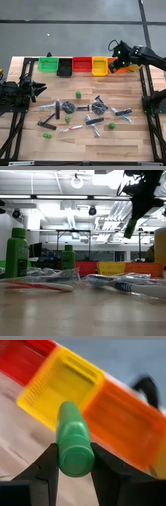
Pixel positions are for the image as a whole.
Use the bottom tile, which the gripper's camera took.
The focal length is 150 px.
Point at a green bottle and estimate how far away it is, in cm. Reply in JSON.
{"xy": [73, 442], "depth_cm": 8.9}
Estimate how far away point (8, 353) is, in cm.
36.3
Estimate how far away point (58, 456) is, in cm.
8.8
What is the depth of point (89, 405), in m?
0.318
